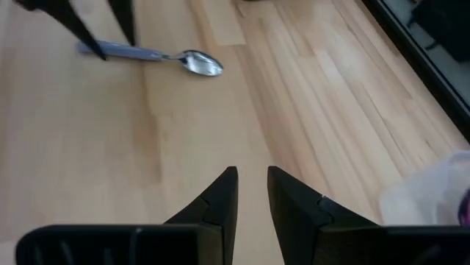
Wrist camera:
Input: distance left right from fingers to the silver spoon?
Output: Left: 52 mm.
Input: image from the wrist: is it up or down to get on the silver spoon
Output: Up.
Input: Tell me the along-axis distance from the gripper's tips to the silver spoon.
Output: 197 mm.
